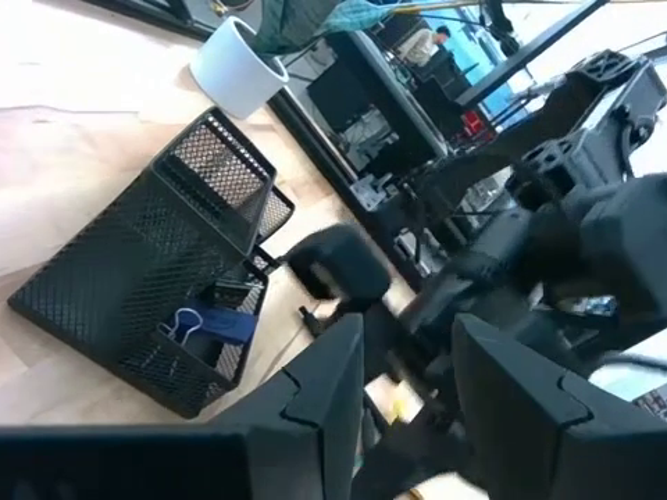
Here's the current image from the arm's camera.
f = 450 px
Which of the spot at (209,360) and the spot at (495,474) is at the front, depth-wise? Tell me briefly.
That would be the spot at (495,474).
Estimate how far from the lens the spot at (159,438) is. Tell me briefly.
0.036 m or so.
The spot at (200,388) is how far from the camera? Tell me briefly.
Close to 0.265 m.
